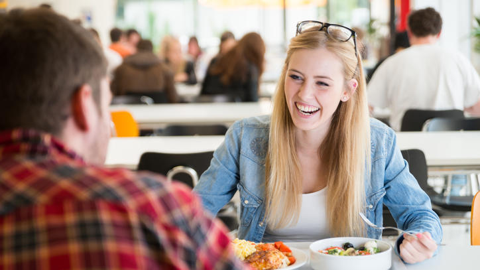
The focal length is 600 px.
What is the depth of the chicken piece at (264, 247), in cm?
146.3
